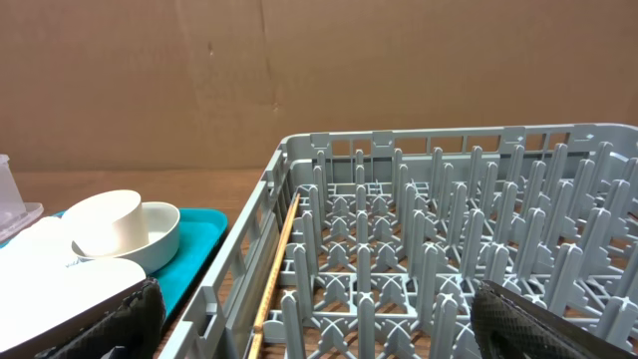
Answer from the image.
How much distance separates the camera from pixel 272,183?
38.6 centimeters
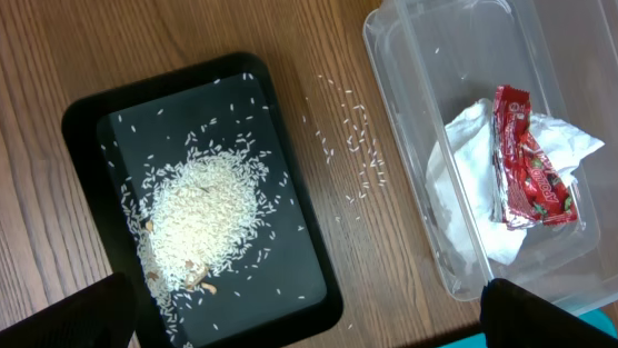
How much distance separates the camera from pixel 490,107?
33.7 centimeters
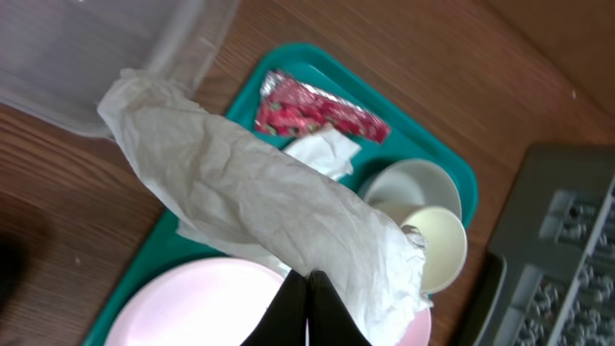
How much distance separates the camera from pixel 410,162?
30.4 centimeters
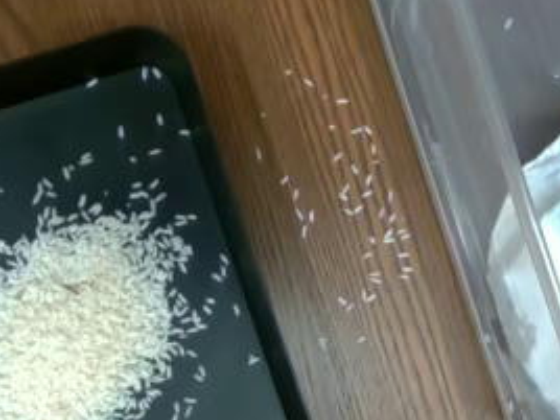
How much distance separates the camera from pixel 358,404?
37.5 centimeters
